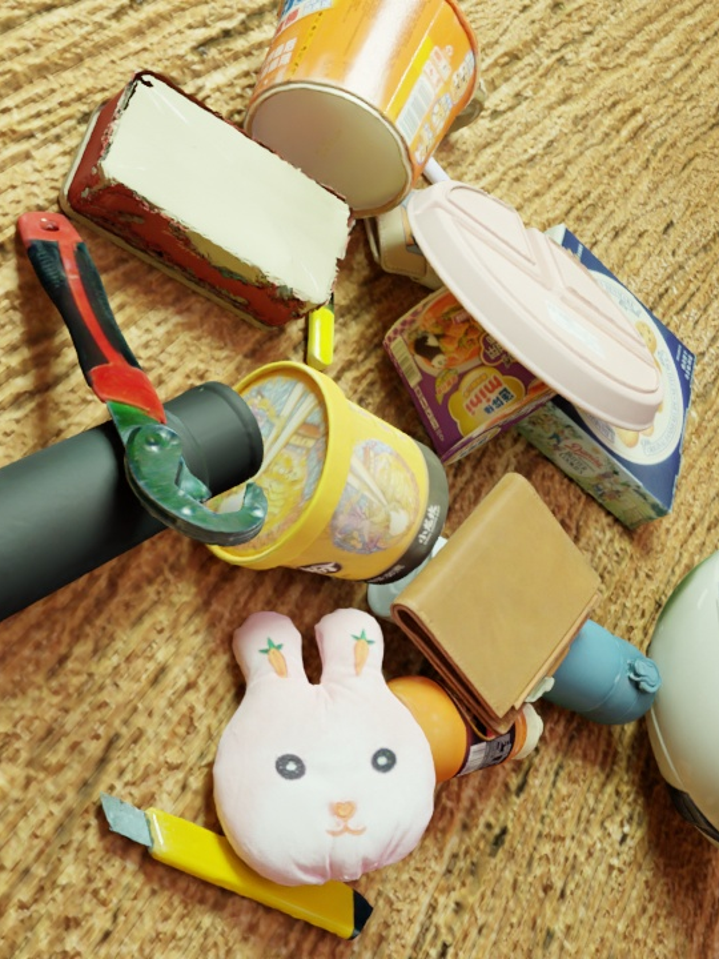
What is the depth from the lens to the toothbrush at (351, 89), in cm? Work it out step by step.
Opposite edges: (256, 95), (470, 95)
Real size across the view ≈ 16.5 cm
Size in pixels = 470 - 256 = 214 px
Focal length ≈ 1220 px
Distance = focal length × real size / size in pixels = 1220 × 16.5 / 214 = 94.1 cm
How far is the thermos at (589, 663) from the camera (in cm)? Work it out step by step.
Opposite edges: (367, 593), (656, 693)
Real size across the view ≈ 20.3 cm
Size in pixels = √((656 - 367)² + (693 - 593)²) = 306 px
Distance = focal length × real size / size in pixels = 1220 × 20.3 / 306 = 80.9 cm
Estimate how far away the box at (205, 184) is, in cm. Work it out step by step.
Opposite edges: (87, 130), (336, 275)
Real size across the view ≈ 17.7 cm
Size in pixels = √((336 - 87)² + (275 - 130)²) = 288 px
Distance = focal length × real size / size in pixels = 1220 × 17.7 / 288 = 75.0 cm
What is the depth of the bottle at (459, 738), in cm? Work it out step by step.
Opposite edges: (387, 682), (537, 745)
Real size across the view ≈ 10.1 cm
Size in pixels = √((537 - 387)² + (745 - 682)²) = 163 px
Distance = focal length × real size / size in pixels = 1220 × 10.1 / 163 = 75.6 cm
